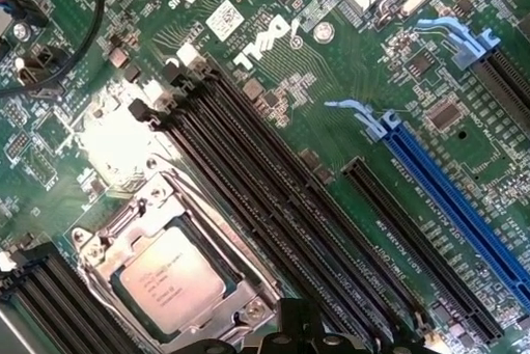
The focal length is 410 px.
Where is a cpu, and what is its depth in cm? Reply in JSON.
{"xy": [171, 281], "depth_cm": 18.7}
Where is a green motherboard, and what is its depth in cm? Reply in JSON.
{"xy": [345, 66], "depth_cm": 16.1}
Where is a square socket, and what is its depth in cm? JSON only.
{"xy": [122, 232], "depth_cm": 19.1}
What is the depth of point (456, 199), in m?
0.151
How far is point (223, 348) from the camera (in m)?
0.106
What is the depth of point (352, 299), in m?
0.173
